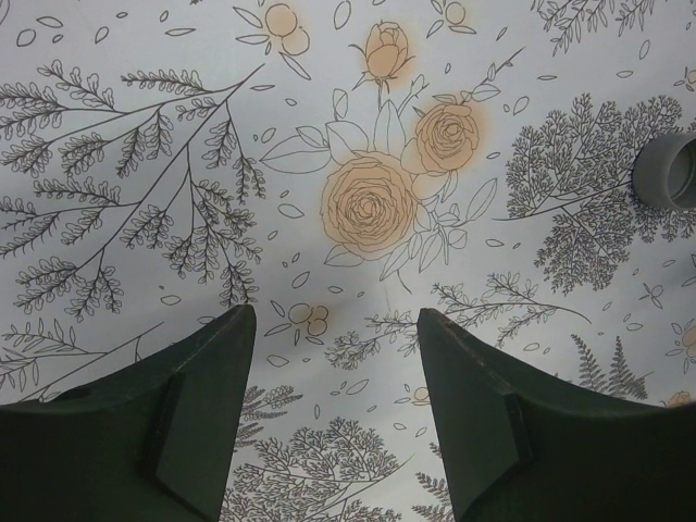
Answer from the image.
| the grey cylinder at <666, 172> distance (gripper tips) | 0.151 m |
